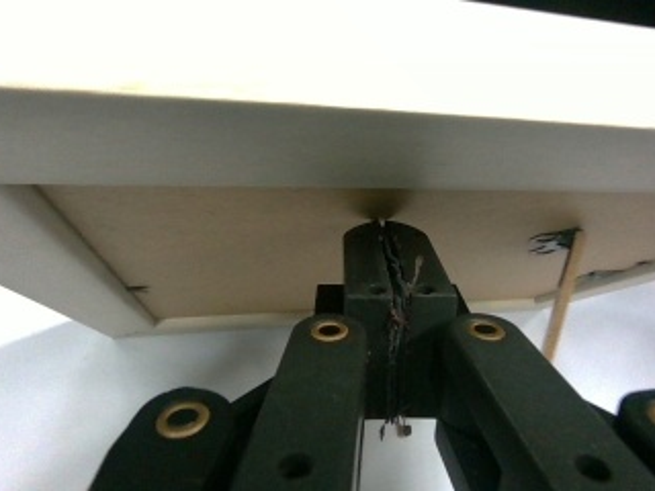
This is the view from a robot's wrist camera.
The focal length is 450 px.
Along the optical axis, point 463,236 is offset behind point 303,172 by 9 cm.
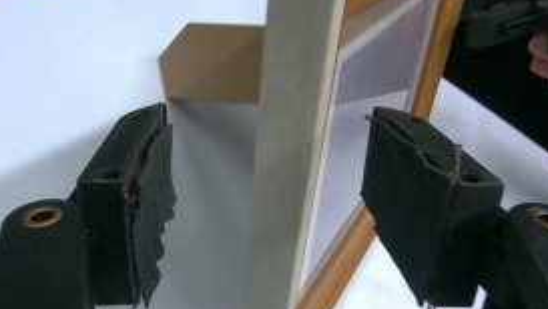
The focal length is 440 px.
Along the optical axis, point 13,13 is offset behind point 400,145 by 22 cm.
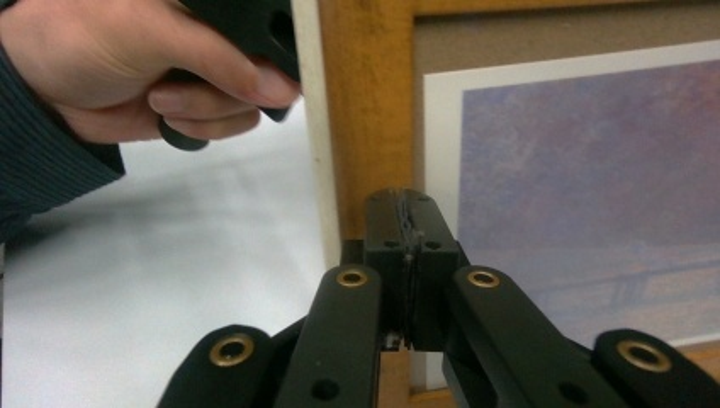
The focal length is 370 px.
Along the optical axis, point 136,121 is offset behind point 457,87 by 7 cm.
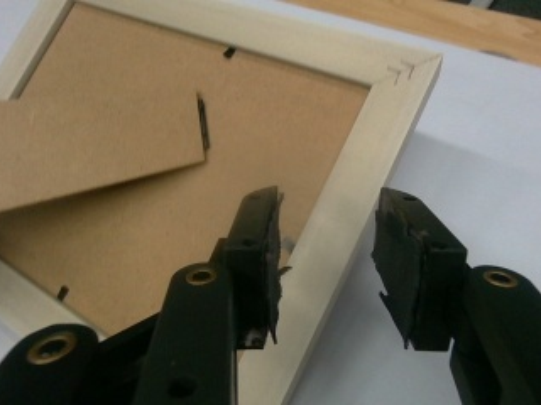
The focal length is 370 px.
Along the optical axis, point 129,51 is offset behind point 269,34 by 3 cm.
